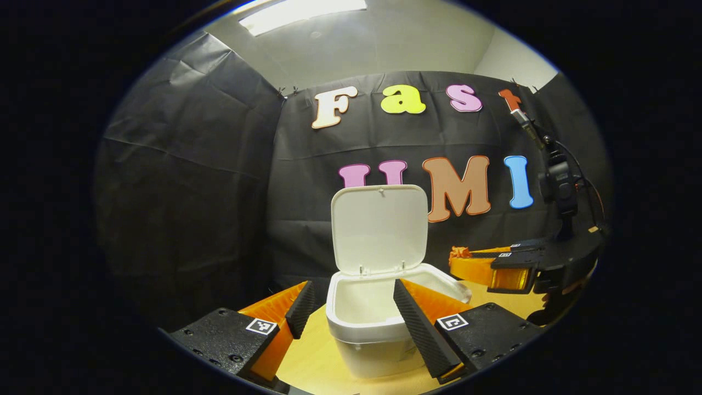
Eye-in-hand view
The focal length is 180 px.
* **the spot at pixel [407, 87] distance to camera:** 0.715 meters
* **distance from camera to the spot at pixel [469, 308]:** 0.067 meters
* **Euclidean the spot at pixel [392, 95]–the spot at pixel [256, 276]:** 1.241 meters
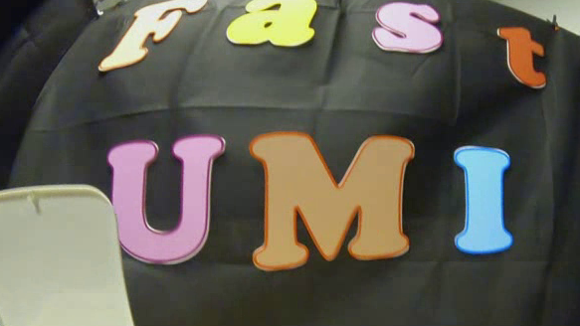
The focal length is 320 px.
* **the spot at pixel [376, 134] distance to camera:** 0.654 meters
* **distance from camera to the spot at pixel [255, 287]:** 0.607 meters
* **Euclidean the spot at pixel [531, 221]–the spot at pixel [203, 292]:** 0.761 meters
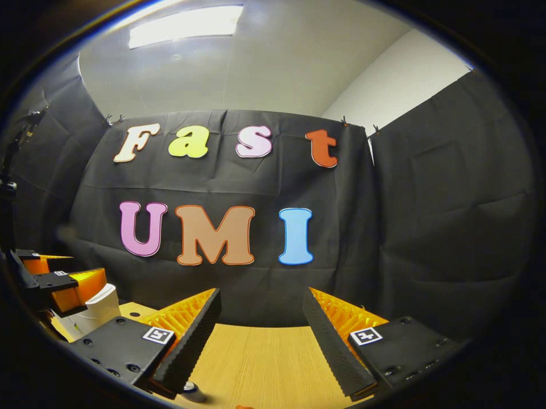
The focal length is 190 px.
* **the spot at pixel [333, 176] distance to camera:** 0.938 meters
* **distance from camera to the spot at pixel [295, 272]:** 0.752 meters
* **Euclidean the spot at pixel [363, 123]–the spot at pixel [333, 176]:** 0.986 meters
